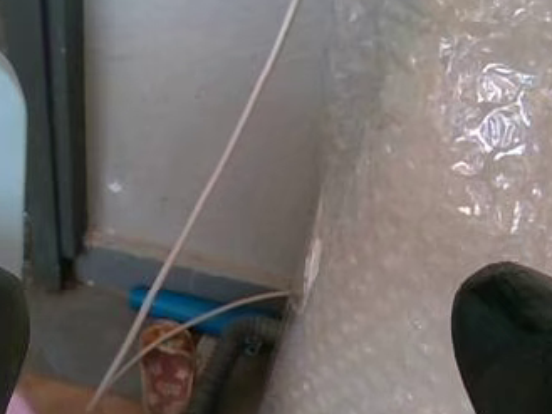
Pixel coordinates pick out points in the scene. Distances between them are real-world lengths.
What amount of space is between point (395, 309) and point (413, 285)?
1.3 cm

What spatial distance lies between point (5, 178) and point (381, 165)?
21.6 cm

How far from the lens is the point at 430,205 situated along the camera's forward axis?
20.2 centimetres

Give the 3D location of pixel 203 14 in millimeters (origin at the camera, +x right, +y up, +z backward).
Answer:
(-83, 217, -784)

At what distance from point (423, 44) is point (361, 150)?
4.1 centimetres

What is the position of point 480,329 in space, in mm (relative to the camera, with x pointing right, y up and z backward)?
(28, -17, -98)

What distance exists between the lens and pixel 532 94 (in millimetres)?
174

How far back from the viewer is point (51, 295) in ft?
3.143

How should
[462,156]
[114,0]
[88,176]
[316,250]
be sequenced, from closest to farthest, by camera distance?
[462,156] < [316,250] < [114,0] < [88,176]

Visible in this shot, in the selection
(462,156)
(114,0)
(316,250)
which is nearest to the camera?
(462,156)

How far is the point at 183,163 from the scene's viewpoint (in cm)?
88.9

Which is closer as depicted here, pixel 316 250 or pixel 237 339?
pixel 316 250

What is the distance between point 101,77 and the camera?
0.841m

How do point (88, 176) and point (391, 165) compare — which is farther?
point (88, 176)

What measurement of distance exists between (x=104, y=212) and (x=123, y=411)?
0.276 metres

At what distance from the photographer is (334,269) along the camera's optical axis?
9.64 inches

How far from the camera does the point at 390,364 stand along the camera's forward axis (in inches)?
9.33

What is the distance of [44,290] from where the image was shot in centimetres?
96.0

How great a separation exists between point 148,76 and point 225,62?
0.098m

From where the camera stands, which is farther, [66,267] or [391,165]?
[66,267]

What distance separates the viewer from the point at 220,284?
952mm

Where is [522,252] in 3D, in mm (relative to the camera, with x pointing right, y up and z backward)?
(65, -13, -190)

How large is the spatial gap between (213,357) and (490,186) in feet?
2.490
